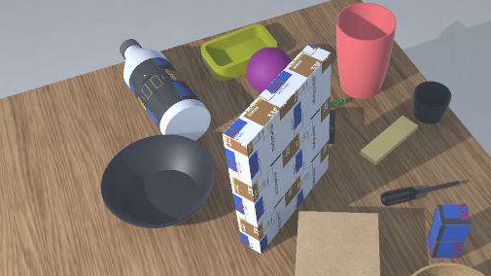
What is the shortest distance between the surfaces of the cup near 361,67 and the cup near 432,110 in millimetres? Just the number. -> 47
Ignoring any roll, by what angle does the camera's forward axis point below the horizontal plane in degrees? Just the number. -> 49
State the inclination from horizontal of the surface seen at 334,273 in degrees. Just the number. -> 0
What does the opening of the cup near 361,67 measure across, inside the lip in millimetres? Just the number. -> 74
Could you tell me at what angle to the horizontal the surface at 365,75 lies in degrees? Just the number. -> 85
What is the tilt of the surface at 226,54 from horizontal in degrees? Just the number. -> 2
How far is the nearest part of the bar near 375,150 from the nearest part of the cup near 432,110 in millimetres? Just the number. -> 12
